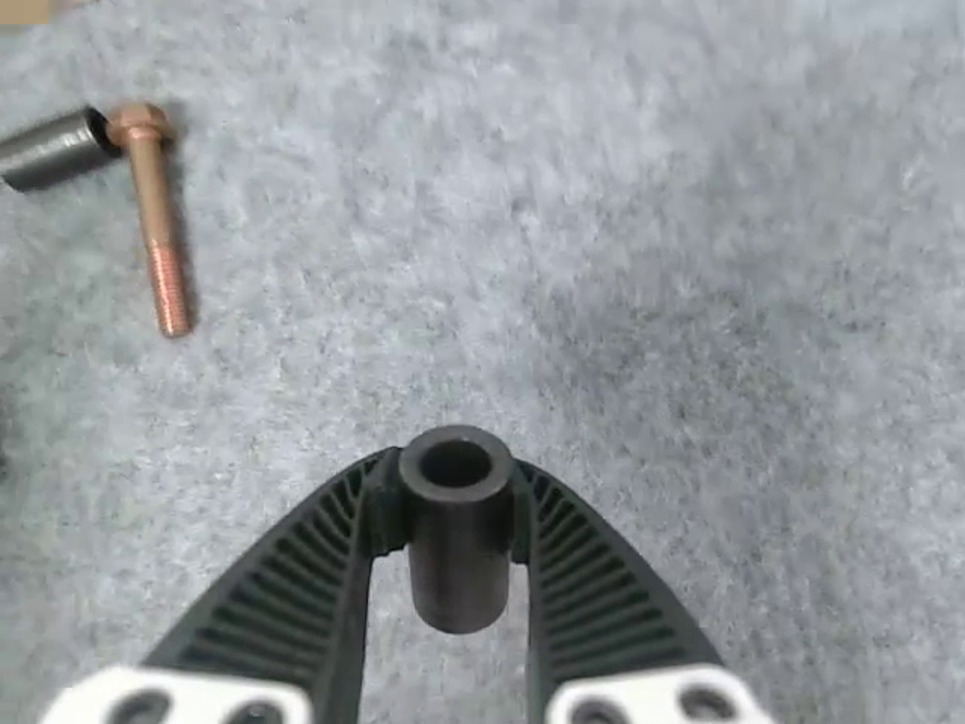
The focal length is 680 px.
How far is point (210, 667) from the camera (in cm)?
7.9
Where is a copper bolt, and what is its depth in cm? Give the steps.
Position in the image: (139, 127)
Endpoints: (132, 103), (189, 317)
Span in the image = sqrt((189 - 132)^2 + (317 - 103)^2) = 221 px
Actual span: about 6.9 cm
Distance from the camera = focal length * actual span / span in the image = 680 * 6.9 / 221 = 21.2 cm
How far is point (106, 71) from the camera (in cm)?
23.5
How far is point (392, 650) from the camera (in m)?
0.198
